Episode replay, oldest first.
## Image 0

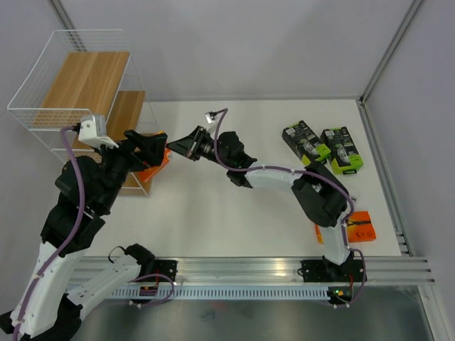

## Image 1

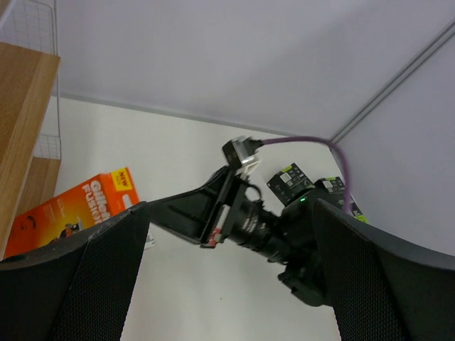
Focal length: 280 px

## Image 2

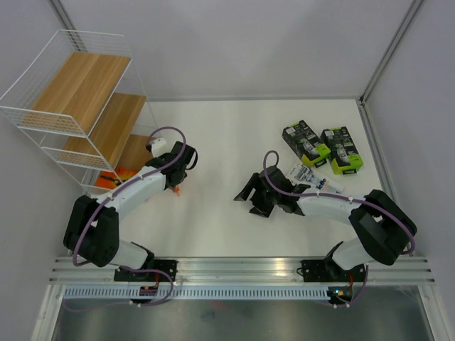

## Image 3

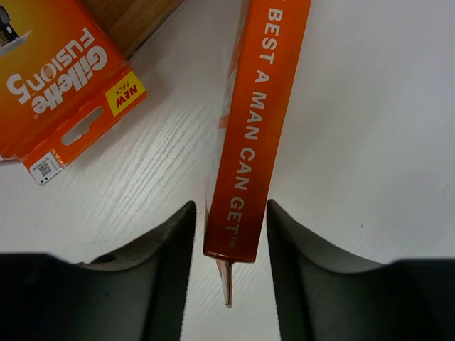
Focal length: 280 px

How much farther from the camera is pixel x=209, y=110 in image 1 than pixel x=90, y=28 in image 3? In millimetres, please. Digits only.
679
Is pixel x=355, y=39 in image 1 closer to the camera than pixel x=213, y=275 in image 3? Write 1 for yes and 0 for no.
0
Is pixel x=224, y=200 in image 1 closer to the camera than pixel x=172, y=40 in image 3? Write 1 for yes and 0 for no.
0
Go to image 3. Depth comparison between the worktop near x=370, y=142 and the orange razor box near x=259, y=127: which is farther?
worktop
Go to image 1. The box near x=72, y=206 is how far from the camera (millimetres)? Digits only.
301
